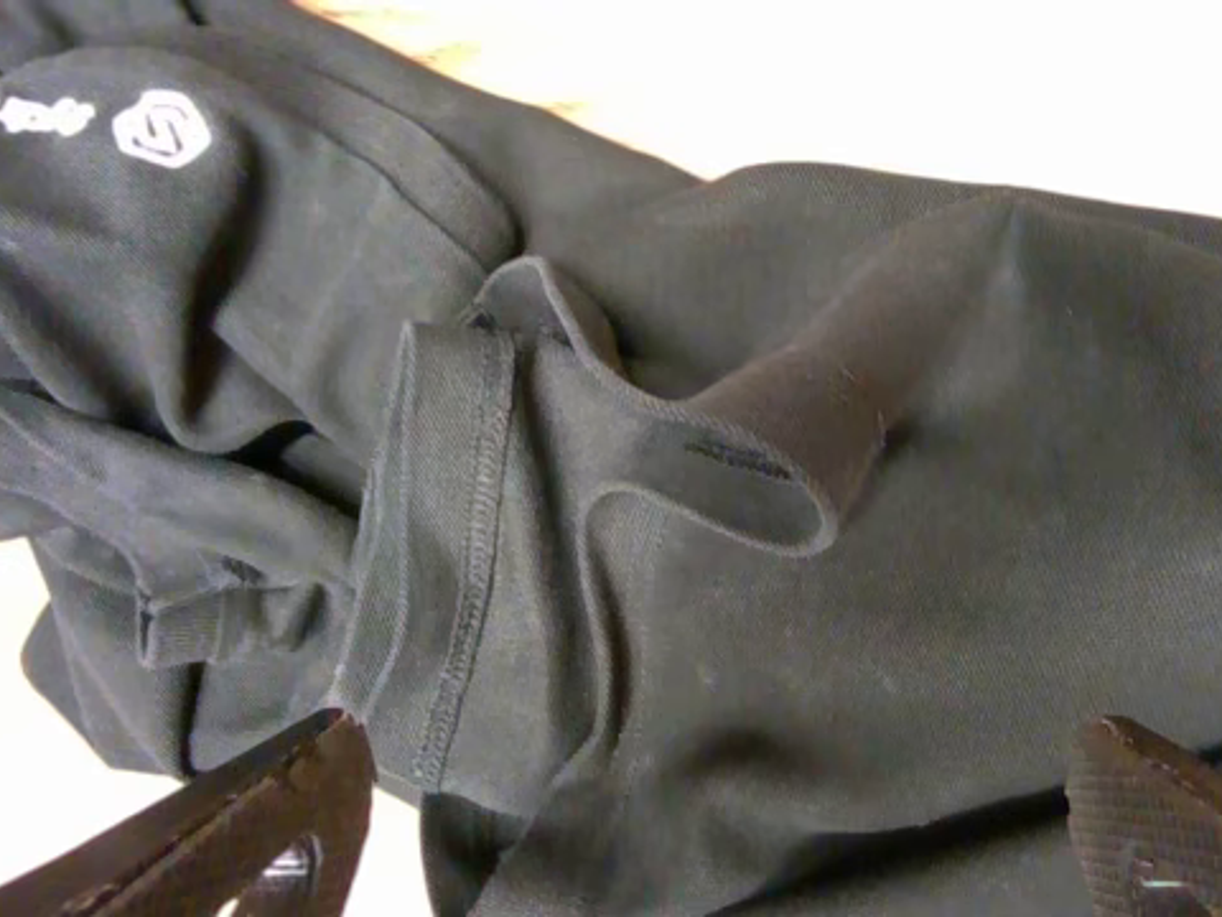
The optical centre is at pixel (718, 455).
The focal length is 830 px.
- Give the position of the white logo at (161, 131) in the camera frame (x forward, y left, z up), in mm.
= (184, 125, 73)
